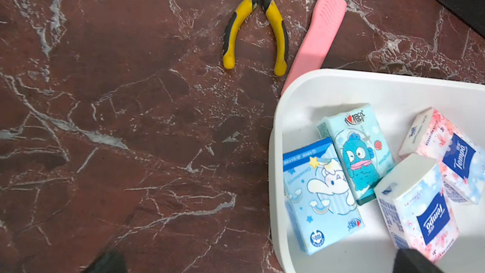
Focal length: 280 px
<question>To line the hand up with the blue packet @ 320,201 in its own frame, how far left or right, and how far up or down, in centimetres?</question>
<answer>To line the gripper up with the blue packet @ 320,201 in its own frame, it should move 4.8 centimetres to the right and 7.9 centimetres down.</answer>
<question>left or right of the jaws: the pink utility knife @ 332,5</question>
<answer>Right for the pink utility knife @ 332,5.</answer>
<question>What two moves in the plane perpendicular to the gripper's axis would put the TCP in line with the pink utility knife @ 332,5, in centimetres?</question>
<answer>In the gripper's frame, pointing the fingers straight at the pink utility knife @ 332,5 calls for a shift of 8.2 centimetres to the right and 3.3 centimetres up.</answer>
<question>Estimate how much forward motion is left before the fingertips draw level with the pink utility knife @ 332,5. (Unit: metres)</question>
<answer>Around 0.270 metres to go.</answer>
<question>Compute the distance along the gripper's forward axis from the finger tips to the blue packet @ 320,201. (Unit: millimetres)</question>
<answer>Still 104 millimetres.</answer>
